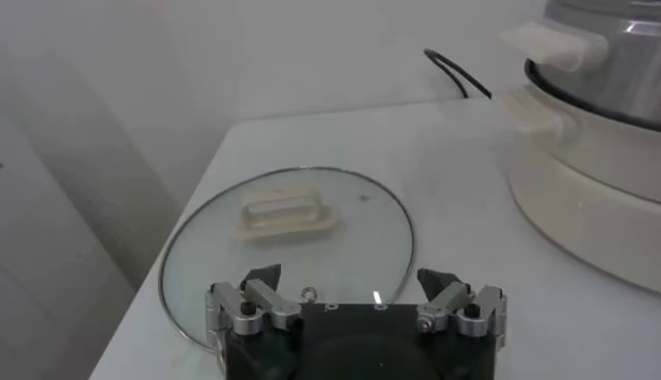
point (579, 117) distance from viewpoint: 0.273m
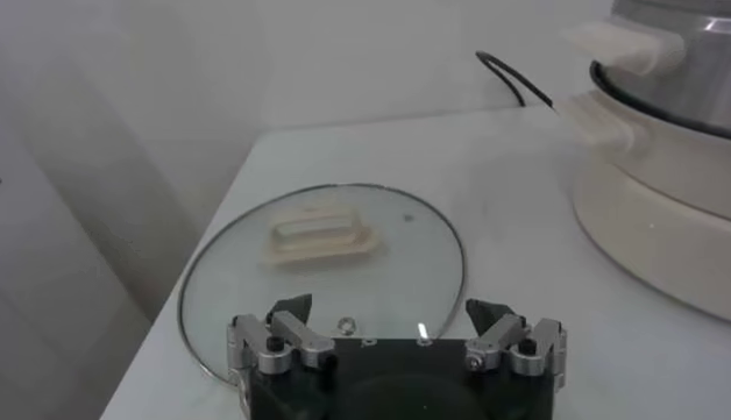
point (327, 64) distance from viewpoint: 0.606m
